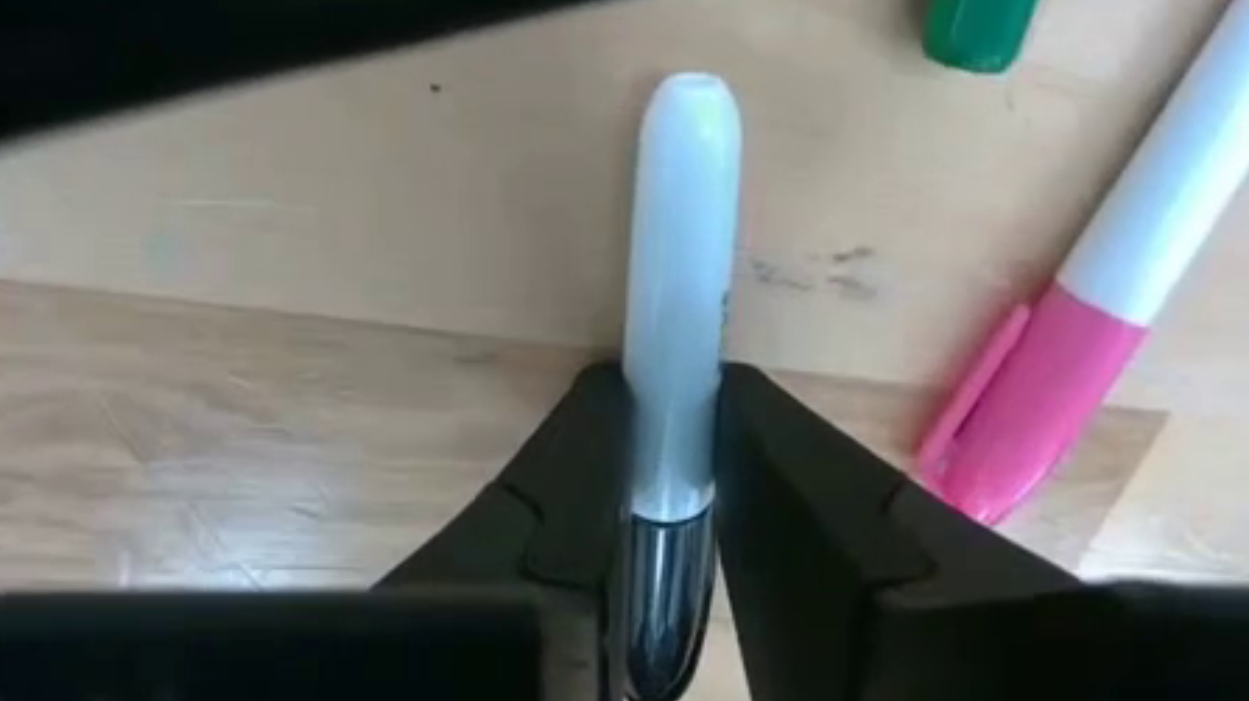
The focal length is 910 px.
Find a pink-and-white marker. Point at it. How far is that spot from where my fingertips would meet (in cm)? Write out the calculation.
Where the fingertips would meet: at (676, 413), depth ≈ 11.0 cm
Pink-and-white marker: at (1038, 384), depth ≈ 11.6 cm
Forward = object depth - fingertip depth = 11.6 - 11.0 = 0.6 cm
Right of the fingertips ≈ 4.7 cm
Down from the fingertips ≈ -0.2 cm
Straight-line distance = sqrt(forward^2 + right^2 + down^2) = sqrt(0.6^2 + 4.7^2 + (-0.2)^2) = 4.7 cm
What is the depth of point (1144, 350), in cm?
12.8
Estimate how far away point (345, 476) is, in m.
0.107
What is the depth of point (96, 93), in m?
0.081
